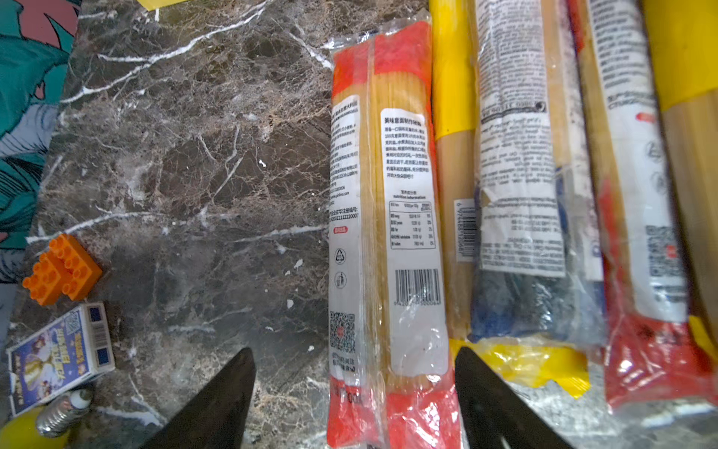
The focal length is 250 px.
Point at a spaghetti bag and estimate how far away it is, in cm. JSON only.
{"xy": [397, 407], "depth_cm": 15.8}
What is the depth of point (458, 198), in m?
0.172
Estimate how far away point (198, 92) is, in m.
0.271
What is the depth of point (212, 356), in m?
0.213
